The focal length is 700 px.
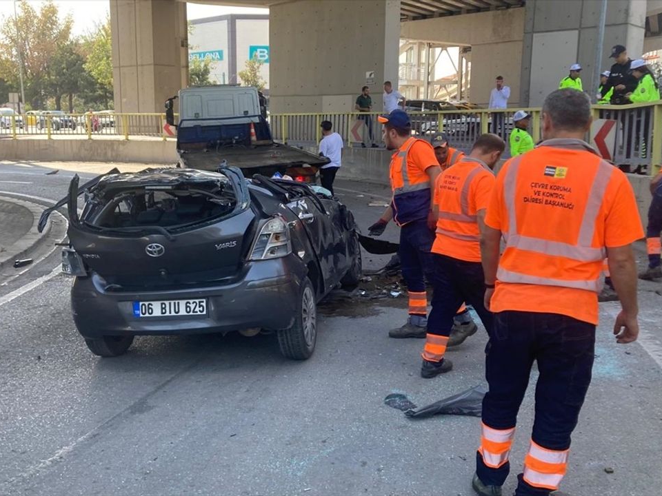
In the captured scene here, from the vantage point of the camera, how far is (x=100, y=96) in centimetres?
6216

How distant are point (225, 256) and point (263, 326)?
0.56 meters

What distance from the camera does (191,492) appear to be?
3400mm

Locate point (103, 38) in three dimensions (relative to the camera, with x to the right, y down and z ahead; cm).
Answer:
(-1882, -1734, 5684)

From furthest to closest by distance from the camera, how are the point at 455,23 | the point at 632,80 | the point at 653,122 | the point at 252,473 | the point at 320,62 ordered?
the point at 455,23 → the point at 320,62 → the point at 632,80 → the point at 653,122 → the point at 252,473

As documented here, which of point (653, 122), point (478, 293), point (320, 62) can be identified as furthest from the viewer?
point (320, 62)

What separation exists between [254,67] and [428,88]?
23.4 meters

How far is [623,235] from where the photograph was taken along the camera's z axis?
2875 millimetres

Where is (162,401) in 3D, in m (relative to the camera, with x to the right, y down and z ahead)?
(-1.11, 1.02, 4.57)

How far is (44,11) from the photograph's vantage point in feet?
176

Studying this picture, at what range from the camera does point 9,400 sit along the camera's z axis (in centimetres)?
464

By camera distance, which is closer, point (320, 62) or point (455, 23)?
point (320, 62)

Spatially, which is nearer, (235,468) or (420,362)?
(235,468)

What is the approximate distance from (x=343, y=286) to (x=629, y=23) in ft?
65.6

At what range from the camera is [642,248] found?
930cm

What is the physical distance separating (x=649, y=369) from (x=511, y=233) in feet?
8.86

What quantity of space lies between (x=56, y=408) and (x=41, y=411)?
0.31 ft

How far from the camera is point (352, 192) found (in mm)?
16536

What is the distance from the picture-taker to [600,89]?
12607mm

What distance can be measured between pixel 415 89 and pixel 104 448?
66194 millimetres

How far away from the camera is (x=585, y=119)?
2.97 m

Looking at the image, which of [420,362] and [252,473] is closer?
[252,473]

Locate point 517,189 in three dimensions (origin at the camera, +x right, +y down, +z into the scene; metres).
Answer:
(0.78, -0.25, 2.97)
